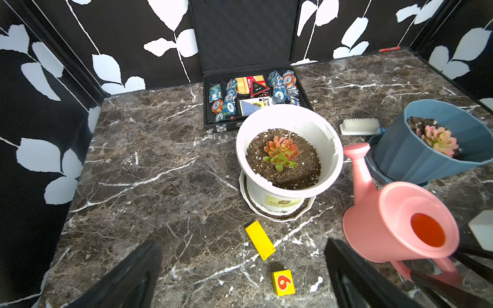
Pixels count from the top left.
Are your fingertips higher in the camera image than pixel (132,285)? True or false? True.
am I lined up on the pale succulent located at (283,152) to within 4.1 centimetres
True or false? false
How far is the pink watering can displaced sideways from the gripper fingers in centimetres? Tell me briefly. 20.7 centimetres right, more or less.
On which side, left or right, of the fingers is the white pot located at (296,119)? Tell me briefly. Confirmed: right.
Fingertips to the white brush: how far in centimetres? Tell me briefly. 44.7 centimetres away.
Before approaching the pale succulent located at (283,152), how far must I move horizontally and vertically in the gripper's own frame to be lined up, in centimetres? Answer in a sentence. It's 7.1 centimetres right and 5.0 centimetres down.
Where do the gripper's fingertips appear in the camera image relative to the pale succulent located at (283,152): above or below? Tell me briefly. The gripper's fingertips appear below the pale succulent located at (283,152) in the camera image.
